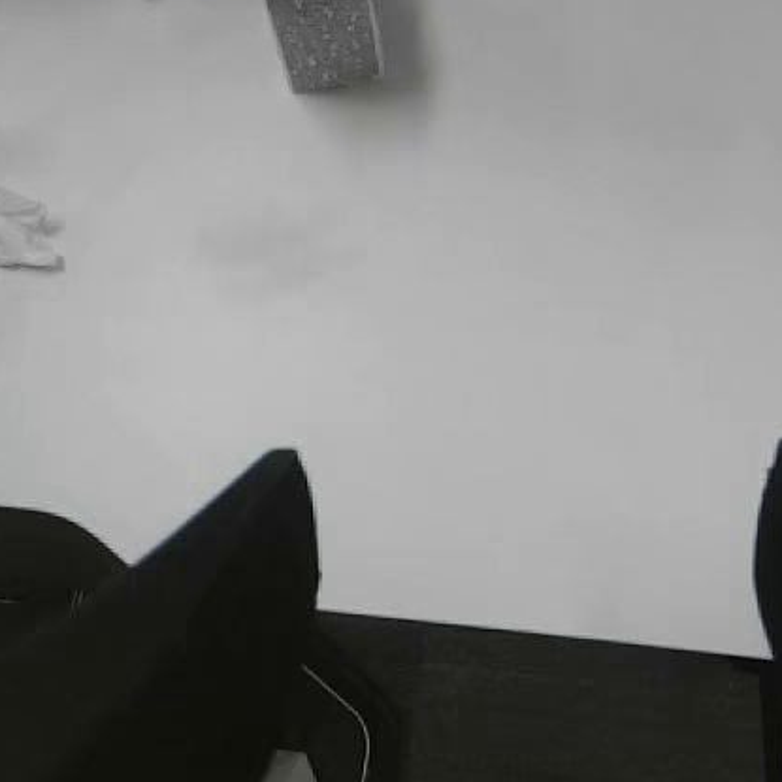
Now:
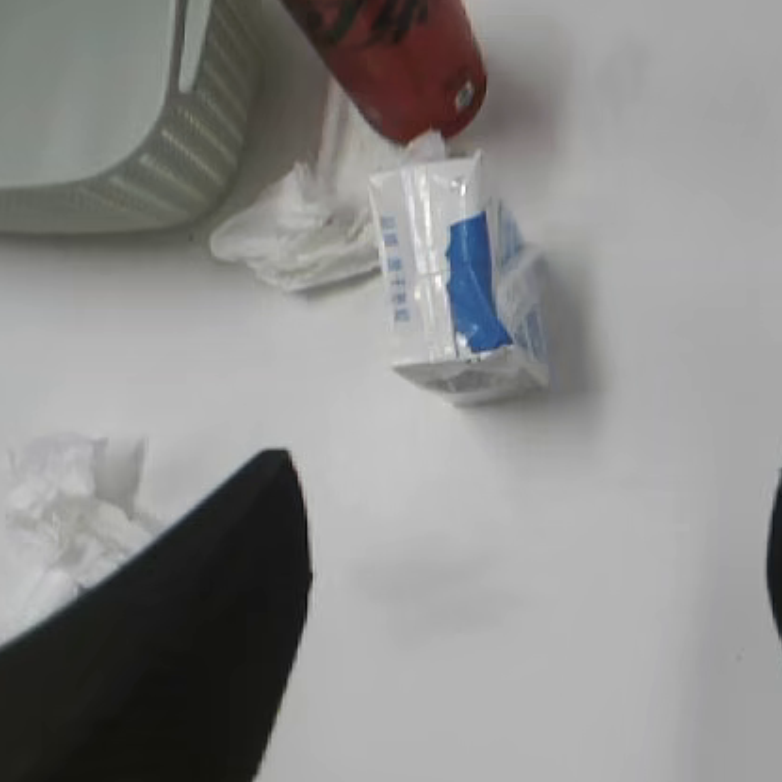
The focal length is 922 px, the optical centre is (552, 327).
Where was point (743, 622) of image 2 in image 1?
[560, 272]
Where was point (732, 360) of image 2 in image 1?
[550, 62]
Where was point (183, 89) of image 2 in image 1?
out of view
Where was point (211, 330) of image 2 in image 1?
[48, 19]
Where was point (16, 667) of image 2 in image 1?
on the gripper
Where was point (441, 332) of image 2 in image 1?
out of view
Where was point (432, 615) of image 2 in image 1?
[273, 272]
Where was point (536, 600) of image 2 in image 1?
[373, 258]
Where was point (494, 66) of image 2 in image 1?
out of view
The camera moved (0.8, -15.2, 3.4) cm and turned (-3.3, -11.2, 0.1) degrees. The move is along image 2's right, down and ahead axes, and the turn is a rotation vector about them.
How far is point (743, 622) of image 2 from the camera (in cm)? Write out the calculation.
In image 1: (560, 272)
Lens distortion: small
Corrected for the turn = (560, 272) rotated by (3.3, 11.2, -0.1) degrees = (743, 216)
Disparity in y = 216 − 622 = -406 px
Pixels from centre = 216 − 327 = -111 px
Depth = (focal length × move down − pixels from centre × move ahead) / disparity = (922 × (-15.2) − (-111) × 3.4) / (-406) = (-14014.4 − (-377.4)) / (-406) = -13637 / (-406) = 33.6 cm
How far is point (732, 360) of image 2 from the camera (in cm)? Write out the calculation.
In image 1: (550, 62)
Lens distortion: small
Corrected for the turn = (550, 62) rotated by (3.3, 11.2, -0.1) degrees = (734, -3)
Disparity in y = -3 − 360 = -363 px
Pixels from centre = -3 − 327 = -330 px
Depth = (focal length × move down − pixels from centre × move ahead) / disparity = (922 × (-15.2) − (-330) × 3.4) / (-363) = (-14014.4 − (-1122)) / (-363) = -12892.4 / (-363) = 35.5 cm
